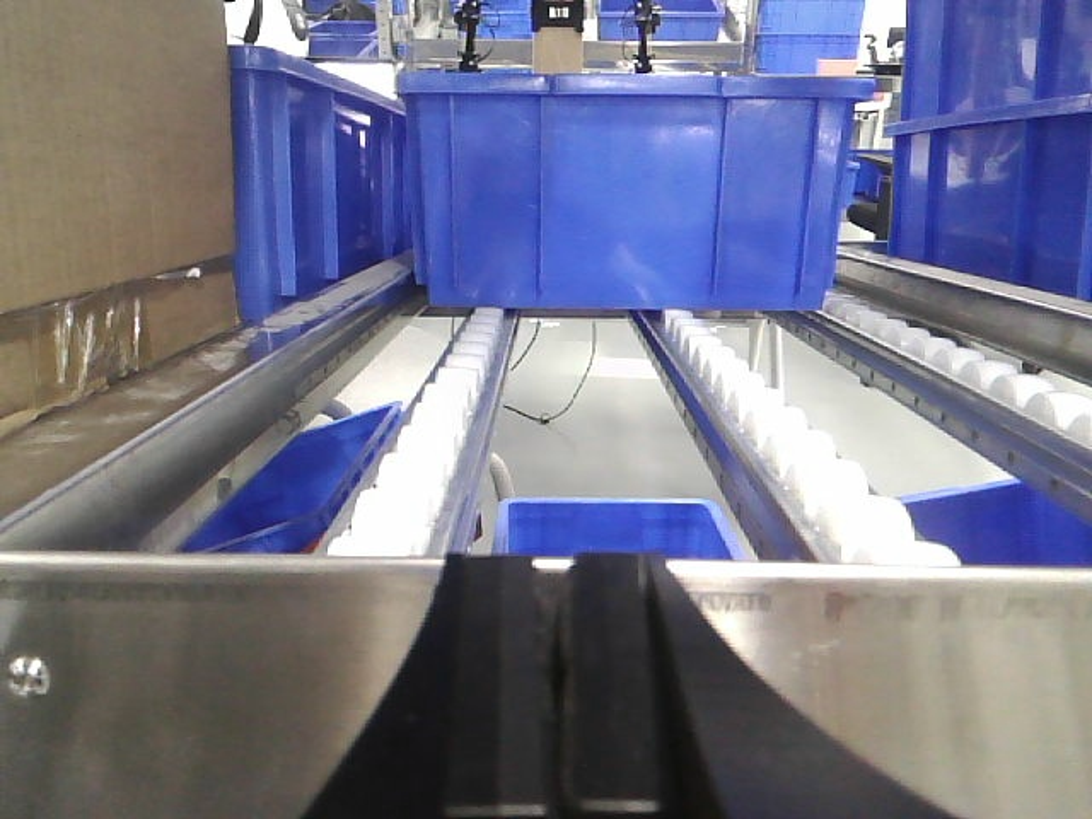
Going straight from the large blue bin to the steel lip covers 53 centimeters.
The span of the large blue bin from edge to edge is 18 centimeters.
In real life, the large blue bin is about 35 centimeters long.
